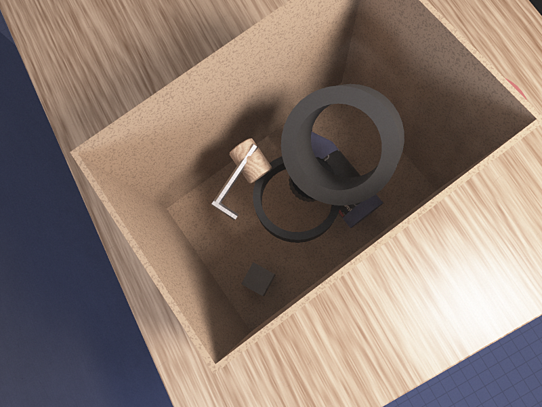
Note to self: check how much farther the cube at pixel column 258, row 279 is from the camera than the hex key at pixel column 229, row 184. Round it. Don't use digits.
Eight centimetres.

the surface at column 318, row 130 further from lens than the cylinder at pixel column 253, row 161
Yes.

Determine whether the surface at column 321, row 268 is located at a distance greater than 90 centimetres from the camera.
No.

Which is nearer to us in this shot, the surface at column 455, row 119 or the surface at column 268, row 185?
The surface at column 455, row 119.

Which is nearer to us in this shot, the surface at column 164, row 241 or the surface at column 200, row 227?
The surface at column 164, row 241.

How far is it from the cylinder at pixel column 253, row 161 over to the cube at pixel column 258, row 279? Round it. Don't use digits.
Fifteen centimetres.

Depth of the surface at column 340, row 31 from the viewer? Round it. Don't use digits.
Forty-two centimetres.

